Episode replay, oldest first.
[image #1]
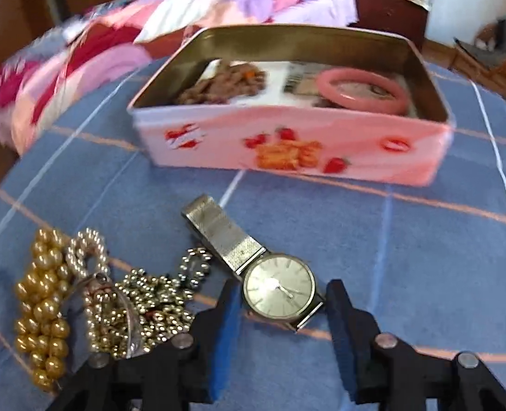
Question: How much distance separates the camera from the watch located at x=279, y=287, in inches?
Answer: 4.3 inches

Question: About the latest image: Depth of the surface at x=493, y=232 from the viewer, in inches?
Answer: 4.8 inches

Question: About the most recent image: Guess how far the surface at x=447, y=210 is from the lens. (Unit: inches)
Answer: 5.4 inches

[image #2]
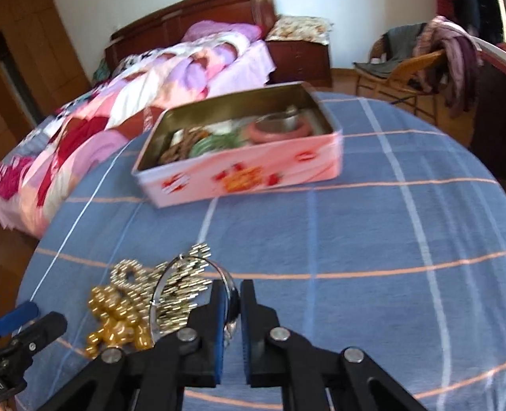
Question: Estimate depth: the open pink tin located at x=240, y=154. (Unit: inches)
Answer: 7.8 inches

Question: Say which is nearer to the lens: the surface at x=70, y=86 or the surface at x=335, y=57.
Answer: The surface at x=335, y=57

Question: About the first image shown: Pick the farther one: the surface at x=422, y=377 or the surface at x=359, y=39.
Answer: The surface at x=359, y=39

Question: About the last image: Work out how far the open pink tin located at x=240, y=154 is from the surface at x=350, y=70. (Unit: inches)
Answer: 94.6 inches

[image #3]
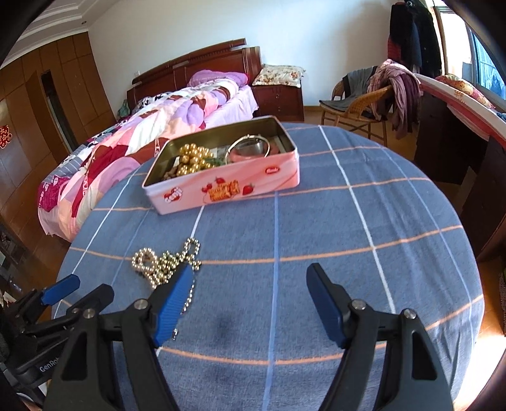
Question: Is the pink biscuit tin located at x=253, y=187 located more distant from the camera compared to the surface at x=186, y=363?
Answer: Yes

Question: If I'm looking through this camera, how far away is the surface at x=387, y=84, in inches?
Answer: 24.3 inches

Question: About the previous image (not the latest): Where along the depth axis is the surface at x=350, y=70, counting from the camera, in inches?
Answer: 77.7 inches

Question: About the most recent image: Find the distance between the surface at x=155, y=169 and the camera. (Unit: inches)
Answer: 10.1 inches

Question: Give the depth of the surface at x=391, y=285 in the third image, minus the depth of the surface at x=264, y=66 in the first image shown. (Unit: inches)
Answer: -5.3 inches

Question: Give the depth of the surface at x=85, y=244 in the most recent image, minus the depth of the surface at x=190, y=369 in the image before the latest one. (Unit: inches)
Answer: 6.4 inches

